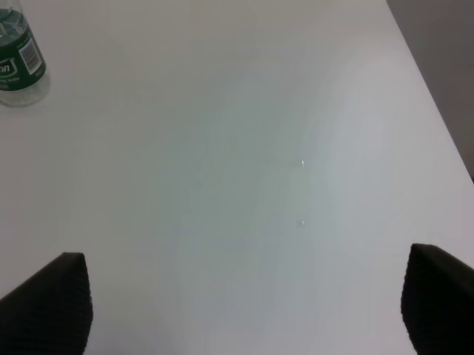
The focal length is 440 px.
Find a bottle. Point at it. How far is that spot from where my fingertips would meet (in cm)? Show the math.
Where the fingertips would meet: at (252, 294), depth ≈ 12.0 cm
Bottle: at (24, 74), depth ≈ 43.3 cm
Forward = object depth − fingertip depth = 43.3 − 12.0 = 31.3 cm
Right of the fingertips ≈ -20.8 cm
Down from the fingertips ≈ -13.3 cm
Straight-line distance = √(forward² + right² + down²) = √(31.3² + (-20.8)² + (-13.3)²) = 39.9 cm
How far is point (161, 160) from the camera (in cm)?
42.9
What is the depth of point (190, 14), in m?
0.559
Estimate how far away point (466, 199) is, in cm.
41.8
